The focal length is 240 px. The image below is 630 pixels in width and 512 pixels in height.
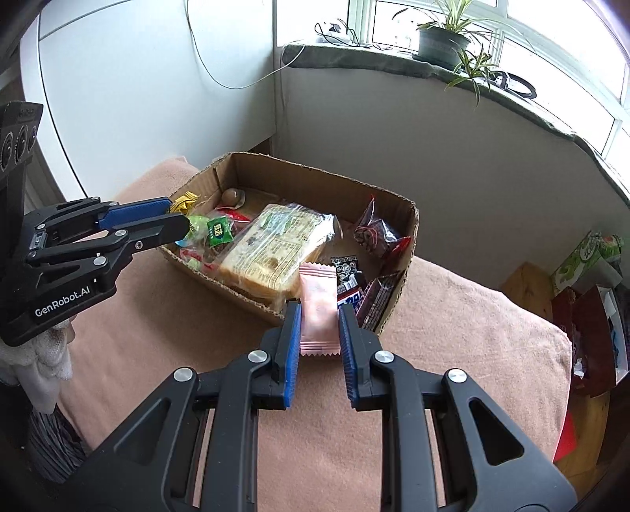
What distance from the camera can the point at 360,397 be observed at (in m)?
0.065

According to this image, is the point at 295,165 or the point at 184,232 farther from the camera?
the point at 295,165

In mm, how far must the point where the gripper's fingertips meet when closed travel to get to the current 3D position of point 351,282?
97

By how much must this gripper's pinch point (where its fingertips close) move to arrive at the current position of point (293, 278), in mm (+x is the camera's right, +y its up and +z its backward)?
(-21, 11, -79)

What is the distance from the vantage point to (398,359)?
7.6 cm

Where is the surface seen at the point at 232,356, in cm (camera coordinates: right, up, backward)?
(-7.8, -9.9, -20.1)

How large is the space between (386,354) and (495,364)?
0.221m

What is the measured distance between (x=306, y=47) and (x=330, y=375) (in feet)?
2.443

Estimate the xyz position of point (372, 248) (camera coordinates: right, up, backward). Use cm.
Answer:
(5.6, 0.1, -24.1)

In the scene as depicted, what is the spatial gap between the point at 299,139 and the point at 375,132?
0.876 feet

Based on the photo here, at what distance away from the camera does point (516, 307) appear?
23.3 centimetres

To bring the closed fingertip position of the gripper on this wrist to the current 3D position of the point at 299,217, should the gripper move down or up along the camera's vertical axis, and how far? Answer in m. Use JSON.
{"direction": "up", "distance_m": 0.070}

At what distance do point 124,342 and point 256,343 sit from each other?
0.520ft

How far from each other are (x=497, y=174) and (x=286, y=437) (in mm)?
707

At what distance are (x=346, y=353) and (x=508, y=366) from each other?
246 mm

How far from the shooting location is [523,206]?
1.629 ft

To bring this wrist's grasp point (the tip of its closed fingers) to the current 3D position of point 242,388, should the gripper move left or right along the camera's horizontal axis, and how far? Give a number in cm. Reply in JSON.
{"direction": "left", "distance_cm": 2.4}

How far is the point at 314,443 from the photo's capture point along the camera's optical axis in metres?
0.155

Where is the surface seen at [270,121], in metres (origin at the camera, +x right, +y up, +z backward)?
(-0.153, 0.425, -0.720)

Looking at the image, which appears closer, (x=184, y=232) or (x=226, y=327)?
(x=184, y=232)

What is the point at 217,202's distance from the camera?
32.0 cm

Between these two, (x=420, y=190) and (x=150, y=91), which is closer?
(x=150, y=91)

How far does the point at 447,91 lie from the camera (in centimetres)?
42.8

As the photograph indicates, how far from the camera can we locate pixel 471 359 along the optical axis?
0.197 m

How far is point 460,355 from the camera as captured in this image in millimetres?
201

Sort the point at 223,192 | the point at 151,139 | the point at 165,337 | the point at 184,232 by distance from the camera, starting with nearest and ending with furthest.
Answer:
the point at 184,232 → the point at 165,337 → the point at 223,192 → the point at 151,139

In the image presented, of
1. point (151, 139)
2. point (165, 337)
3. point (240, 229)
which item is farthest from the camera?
point (151, 139)
